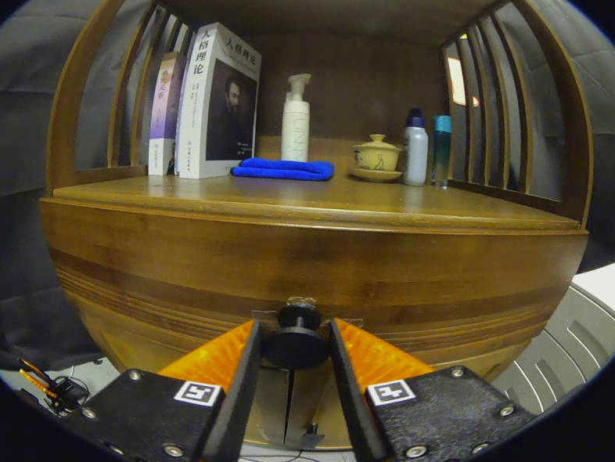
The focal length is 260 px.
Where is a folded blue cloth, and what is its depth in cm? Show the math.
Pixel: (283, 169)
Endpoints: (236, 167), (333, 172)
Span in the image = √((333 - 236)² + (172 - 167)²) = 97 px
True span ≈ 13.8 cm
Depth = focal length × true span / span in the image = 260 × 13.8 / 97 = 37.0 cm
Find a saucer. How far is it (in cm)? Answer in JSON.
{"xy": [377, 175], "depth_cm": 36.4}
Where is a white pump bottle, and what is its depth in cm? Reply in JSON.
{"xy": [295, 121], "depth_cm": 37.7}
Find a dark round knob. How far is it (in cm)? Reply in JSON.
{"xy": [295, 344], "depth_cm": 11.3}
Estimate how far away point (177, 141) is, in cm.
32.9
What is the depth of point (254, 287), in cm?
14.7
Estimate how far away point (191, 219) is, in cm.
14.6
